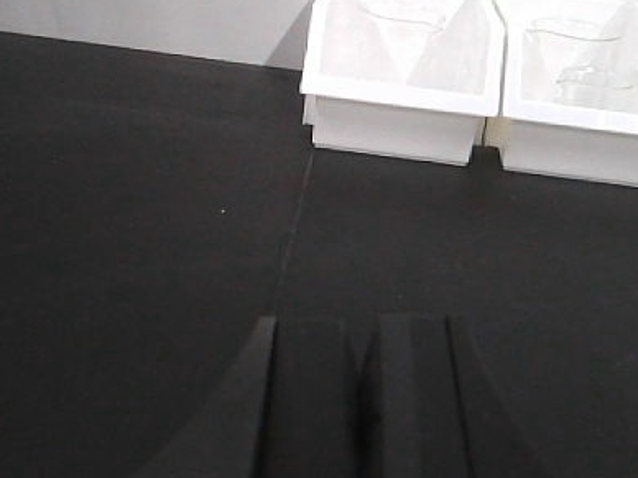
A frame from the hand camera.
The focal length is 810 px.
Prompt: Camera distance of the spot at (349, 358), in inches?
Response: Around 4.1 in.

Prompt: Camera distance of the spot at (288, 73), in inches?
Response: Around 32.3 in.

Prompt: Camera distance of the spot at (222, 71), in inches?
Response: Around 31.4 in.

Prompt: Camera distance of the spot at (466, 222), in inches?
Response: Around 22.0 in.

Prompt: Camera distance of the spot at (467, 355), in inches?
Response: Around 4.0 in.

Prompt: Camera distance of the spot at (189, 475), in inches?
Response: Around 3.2 in.

